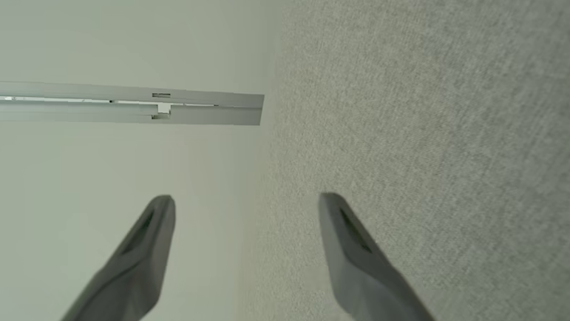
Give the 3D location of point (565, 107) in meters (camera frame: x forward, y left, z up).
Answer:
(0.119, -0.082, 0.015)

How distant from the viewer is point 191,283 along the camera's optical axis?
103.3 cm

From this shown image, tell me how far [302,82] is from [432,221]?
0.161m

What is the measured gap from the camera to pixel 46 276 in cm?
85.5

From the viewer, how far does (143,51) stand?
2.127 ft

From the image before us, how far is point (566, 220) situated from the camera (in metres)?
0.119

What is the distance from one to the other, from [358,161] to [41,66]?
2.098ft

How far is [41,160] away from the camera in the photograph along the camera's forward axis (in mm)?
693

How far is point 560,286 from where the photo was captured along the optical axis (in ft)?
0.393

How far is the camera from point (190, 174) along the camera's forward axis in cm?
82.5

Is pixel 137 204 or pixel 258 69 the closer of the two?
pixel 258 69

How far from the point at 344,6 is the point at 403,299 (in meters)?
0.199

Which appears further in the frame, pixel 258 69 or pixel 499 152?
pixel 258 69

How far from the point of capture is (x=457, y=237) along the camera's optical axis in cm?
15.3

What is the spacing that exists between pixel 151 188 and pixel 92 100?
24.1 cm

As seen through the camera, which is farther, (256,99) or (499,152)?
(256,99)

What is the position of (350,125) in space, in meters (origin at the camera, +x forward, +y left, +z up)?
(0.222, -0.038, 0.020)

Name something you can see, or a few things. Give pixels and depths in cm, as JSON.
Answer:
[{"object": "counter", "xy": [500, 132], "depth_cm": 13.7}]
